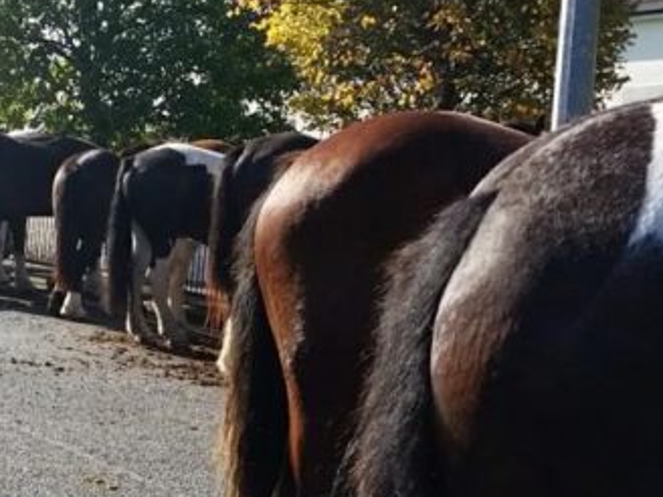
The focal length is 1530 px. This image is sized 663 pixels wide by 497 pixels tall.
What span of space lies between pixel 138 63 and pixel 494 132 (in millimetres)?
15451

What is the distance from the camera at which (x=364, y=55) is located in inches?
546

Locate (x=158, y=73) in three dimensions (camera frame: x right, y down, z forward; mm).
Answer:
(-2210, -2239, 19476)

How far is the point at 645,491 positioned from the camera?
2221 mm

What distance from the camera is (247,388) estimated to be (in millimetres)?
4095

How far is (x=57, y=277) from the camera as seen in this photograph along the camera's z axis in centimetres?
1316

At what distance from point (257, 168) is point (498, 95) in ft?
19.1

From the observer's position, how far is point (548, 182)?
7.90 feet

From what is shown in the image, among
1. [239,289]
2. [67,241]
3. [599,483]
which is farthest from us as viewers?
[67,241]

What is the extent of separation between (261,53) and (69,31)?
8.38 feet

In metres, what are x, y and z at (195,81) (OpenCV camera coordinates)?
(-1.76, -2.15, 19.67)

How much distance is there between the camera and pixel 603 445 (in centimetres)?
223

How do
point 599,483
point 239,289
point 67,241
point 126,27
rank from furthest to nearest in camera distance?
1. point 126,27
2. point 67,241
3. point 239,289
4. point 599,483

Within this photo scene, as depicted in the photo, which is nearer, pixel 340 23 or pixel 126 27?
pixel 340 23

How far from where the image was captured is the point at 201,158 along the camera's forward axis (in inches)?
483

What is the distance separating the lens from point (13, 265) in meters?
17.8

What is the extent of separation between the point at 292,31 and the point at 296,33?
0.04 metres

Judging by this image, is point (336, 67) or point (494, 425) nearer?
point (494, 425)

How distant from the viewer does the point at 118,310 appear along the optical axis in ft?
39.4

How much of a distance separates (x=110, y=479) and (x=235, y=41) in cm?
1384

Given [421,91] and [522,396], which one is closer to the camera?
[522,396]

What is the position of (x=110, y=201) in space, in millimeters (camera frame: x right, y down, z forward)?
(-1950, -419, 13393)

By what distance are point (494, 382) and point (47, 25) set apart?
18237 millimetres
